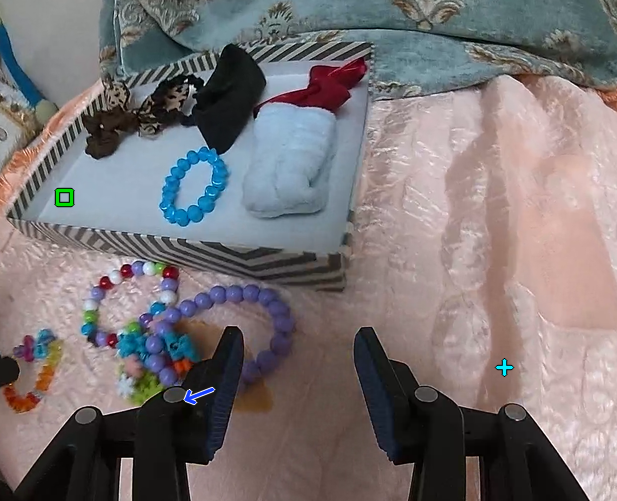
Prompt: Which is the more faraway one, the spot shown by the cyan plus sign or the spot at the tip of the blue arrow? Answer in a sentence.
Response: Checking the spot shown by the cyan plus sign against the spot at the tip of the blue arrow, the farther from the camera turns out to be the spot shown by the cyan plus sign.

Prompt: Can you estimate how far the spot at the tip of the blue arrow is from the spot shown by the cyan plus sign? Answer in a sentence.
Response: The vector from the spot shown by the cyan plus sign to the spot at the tip of the blue arrow has a length of 119 mm.

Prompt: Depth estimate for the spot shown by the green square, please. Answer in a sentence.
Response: From the lens, the spot shown by the green square is about 244 mm away.

